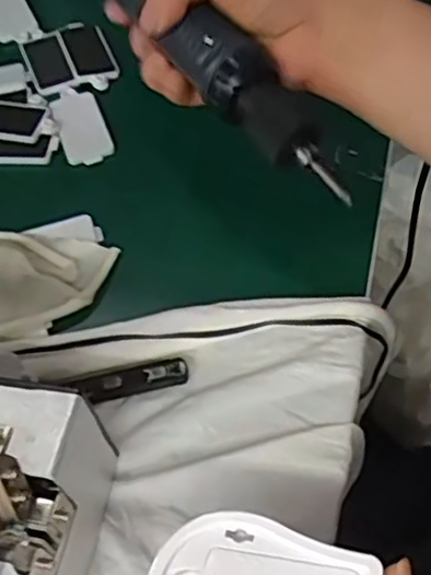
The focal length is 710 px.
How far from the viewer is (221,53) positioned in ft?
1.229

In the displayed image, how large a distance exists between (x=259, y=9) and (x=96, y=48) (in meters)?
0.208

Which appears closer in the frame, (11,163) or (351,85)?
(351,85)

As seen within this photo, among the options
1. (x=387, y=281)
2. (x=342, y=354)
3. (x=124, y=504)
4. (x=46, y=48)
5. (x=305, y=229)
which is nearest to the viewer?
(x=124, y=504)

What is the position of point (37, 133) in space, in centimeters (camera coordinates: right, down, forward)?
(-11.9, -10.3, 50.0)

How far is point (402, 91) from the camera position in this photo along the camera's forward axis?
0.365 meters

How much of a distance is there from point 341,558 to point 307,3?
10.58 inches

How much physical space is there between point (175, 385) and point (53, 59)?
0.290 metres

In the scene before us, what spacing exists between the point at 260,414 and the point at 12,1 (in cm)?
40.1

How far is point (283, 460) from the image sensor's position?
0.357m

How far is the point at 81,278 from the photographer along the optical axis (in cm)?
43.4

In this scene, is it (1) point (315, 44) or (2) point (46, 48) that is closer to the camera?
(1) point (315, 44)

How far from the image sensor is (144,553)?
336 mm

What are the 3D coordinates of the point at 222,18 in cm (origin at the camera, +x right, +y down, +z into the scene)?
(0.4, -13.9, 38.2)

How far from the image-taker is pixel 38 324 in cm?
41.5

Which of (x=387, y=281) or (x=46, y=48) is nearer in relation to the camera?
(x=46, y=48)

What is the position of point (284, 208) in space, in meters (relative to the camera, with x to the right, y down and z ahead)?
(0.047, -0.052, 0.474)

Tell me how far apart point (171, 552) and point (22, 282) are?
19.4 cm

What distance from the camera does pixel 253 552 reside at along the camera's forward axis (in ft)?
0.894

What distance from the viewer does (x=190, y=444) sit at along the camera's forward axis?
369 millimetres

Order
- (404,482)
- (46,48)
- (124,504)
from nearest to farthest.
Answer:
1. (124,504)
2. (46,48)
3. (404,482)

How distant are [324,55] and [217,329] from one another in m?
0.155

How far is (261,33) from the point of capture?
38.2cm
